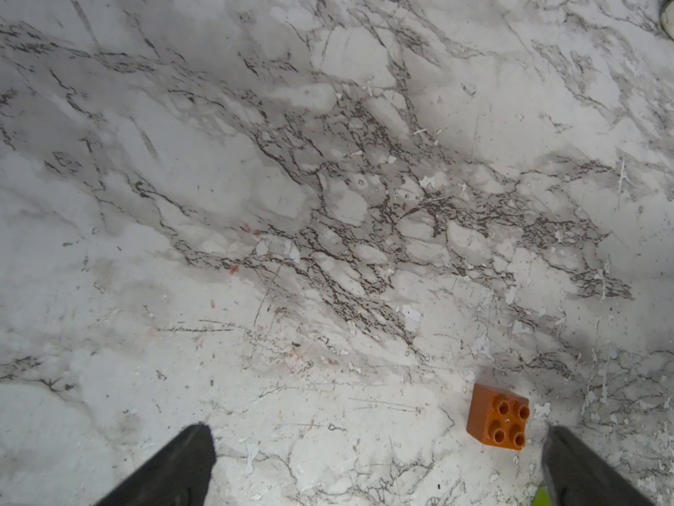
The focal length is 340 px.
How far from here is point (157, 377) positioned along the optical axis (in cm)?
19.6

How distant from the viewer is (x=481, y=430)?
21.3cm

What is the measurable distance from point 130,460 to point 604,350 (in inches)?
12.94

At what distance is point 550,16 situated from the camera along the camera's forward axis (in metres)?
0.27

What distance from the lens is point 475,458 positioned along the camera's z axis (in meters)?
0.23

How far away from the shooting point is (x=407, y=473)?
0.22 meters

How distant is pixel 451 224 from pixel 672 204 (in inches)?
9.07

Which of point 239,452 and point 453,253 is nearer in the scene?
point 239,452

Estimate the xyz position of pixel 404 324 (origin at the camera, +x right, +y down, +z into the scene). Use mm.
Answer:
(47, 45, 225)

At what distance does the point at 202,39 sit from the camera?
212 millimetres

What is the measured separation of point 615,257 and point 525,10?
20.6 cm

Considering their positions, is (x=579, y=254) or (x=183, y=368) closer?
(x=183, y=368)

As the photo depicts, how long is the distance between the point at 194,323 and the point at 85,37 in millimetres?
158

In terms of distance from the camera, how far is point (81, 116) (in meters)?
0.20

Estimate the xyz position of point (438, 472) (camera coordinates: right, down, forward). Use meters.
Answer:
(0.068, 0.136, 0.222)

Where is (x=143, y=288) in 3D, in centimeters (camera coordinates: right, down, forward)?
(-10.3, 1.8, 19.8)

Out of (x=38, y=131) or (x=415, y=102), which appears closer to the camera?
(x=38, y=131)

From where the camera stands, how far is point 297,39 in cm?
22.4

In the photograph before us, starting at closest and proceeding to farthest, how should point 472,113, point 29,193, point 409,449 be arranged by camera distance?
point 29,193, point 409,449, point 472,113

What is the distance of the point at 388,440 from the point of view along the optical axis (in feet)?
0.71

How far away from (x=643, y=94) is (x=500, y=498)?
0.34m

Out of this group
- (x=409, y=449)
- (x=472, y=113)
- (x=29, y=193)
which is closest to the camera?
(x=29, y=193)

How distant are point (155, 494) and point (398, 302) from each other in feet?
0.55
